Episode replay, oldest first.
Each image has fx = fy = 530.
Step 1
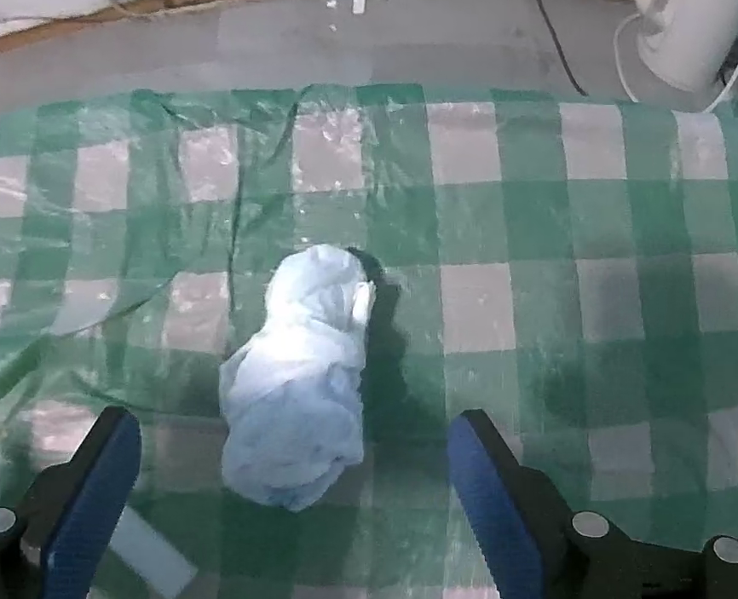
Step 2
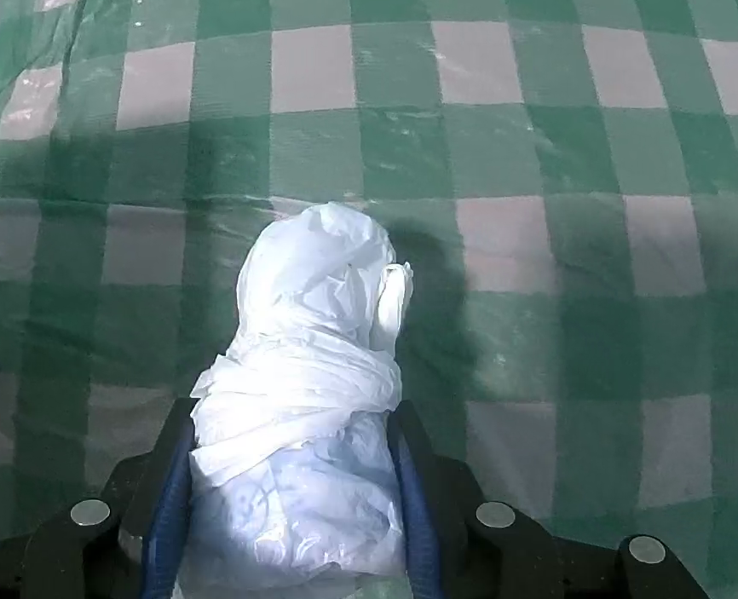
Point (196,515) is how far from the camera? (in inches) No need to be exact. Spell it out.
three inches
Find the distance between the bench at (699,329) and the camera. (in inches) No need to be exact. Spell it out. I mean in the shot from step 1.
eight inches
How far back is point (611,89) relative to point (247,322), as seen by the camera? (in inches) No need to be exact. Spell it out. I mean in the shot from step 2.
three inches
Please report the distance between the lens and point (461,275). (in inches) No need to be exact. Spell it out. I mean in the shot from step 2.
six inches
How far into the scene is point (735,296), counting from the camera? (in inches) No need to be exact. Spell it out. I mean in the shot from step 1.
eight inches
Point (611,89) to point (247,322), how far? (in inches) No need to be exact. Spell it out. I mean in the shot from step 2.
six inches
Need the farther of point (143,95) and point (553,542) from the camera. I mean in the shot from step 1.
point (143,95)
